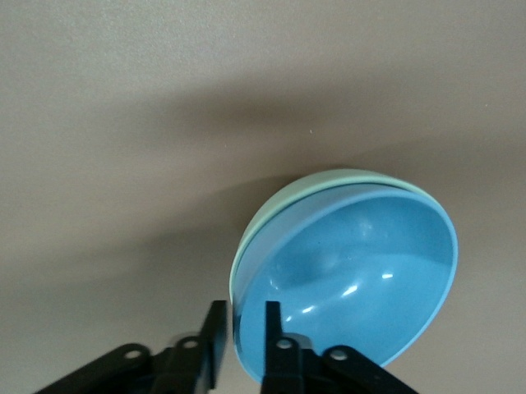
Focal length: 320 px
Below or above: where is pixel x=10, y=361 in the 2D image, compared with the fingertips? Below.
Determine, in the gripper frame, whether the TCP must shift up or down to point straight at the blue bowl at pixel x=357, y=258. Up.
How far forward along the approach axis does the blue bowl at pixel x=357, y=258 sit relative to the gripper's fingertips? 46 millimeters.
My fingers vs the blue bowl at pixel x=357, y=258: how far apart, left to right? 70 millimeters to the right.
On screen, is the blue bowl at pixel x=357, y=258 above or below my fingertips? Above.
